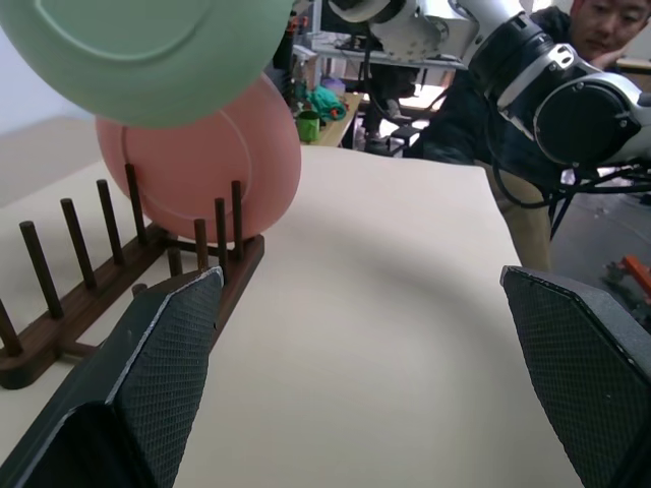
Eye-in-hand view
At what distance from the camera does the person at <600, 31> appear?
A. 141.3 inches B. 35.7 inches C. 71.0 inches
B
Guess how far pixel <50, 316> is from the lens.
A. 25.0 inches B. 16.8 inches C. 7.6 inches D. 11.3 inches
D
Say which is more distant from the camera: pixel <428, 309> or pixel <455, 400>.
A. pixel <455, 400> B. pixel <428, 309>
B
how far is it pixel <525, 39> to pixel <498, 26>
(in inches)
0.9 inches
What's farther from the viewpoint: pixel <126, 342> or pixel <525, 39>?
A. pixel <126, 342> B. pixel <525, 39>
B
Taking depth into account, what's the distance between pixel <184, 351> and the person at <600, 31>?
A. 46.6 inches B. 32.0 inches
A
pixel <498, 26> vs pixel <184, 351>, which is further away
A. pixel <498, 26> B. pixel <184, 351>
A
